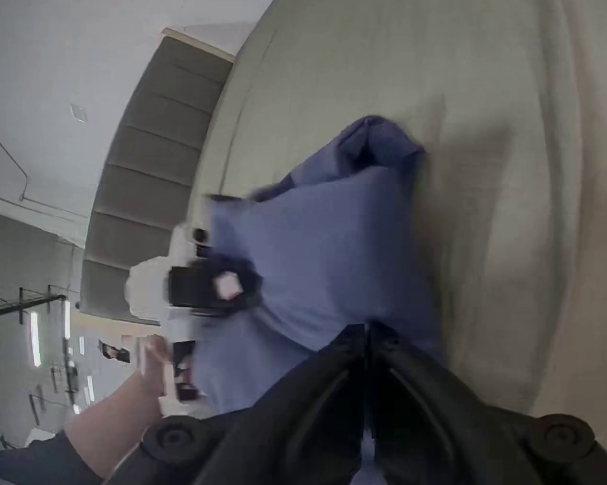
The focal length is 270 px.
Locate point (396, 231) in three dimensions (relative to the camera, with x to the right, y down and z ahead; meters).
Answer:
(0.037, -0.004, 0.105)

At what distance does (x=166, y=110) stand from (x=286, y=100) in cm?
89.1

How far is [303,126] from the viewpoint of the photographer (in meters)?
0.222

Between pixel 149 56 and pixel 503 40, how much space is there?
5.277 feet

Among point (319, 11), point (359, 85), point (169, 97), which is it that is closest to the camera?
point (359, 85)

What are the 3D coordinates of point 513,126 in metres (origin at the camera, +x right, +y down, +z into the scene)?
(0.077, -0.043, 0.074)

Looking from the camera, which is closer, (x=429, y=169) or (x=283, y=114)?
(x=429, y=169)

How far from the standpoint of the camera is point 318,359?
8.6cm

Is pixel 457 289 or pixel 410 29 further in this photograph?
pixel 410 29

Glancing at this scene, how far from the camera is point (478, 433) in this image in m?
0.043

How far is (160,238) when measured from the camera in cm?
88.2

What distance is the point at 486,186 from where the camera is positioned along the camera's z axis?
0.084 metres

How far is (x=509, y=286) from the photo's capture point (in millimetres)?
73

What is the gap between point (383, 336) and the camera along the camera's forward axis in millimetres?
94

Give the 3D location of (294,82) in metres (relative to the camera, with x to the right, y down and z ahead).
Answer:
(-0.017, -0.175, 0.268)

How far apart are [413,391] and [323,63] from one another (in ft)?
0.852

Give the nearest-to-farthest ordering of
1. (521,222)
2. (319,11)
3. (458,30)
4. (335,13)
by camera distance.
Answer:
(521,222) < (458,30) < (335,13) < (319,11)

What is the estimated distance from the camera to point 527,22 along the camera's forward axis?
0.064 meters

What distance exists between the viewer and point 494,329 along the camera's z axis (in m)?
0.075

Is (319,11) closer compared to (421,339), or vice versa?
(421,339)

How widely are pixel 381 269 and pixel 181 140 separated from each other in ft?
3.441

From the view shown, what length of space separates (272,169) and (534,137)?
0.226 m

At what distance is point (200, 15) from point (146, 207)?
32.27 inches
